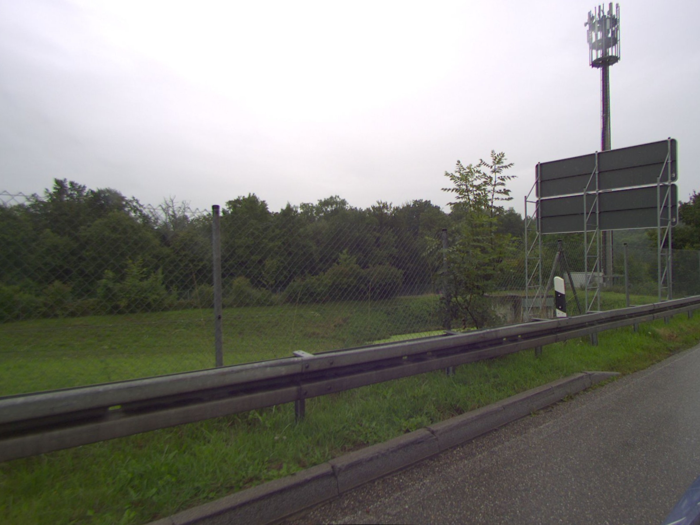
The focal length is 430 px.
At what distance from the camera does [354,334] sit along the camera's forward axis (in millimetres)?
44466

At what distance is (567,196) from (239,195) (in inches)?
2476

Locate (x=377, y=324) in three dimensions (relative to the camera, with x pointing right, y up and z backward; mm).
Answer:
(3031, -6521, -47263)

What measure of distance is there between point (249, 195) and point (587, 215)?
55179 millimetres

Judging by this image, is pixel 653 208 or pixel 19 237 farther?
pixel 19 237

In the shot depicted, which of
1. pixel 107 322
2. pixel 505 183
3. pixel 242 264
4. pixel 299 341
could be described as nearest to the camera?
pixel 505 183

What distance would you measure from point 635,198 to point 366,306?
3798cm

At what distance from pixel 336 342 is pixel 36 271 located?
35650 millimetres

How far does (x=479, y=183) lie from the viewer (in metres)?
5.71

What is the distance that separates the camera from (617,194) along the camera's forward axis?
14.0m

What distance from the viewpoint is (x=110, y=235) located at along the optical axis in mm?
51974

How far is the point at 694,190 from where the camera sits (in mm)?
30250

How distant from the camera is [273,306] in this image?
149ft

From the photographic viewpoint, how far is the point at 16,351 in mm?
30292

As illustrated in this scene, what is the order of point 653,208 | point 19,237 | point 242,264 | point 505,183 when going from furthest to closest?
point 242,264, point 19,237, point 653,208, point 505,183

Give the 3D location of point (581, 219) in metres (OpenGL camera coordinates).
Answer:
(8.10, 1.43, -14.89)

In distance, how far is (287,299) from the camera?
46845mm

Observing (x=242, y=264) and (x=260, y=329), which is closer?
(x=260, y=329)

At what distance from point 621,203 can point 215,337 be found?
32.5 m

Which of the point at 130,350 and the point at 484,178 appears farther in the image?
the point at 130,350

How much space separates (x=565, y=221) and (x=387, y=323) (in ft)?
111

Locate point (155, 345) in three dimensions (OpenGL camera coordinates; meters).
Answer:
(-15.10, -6.23, -34.61)

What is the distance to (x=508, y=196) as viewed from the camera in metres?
5.57
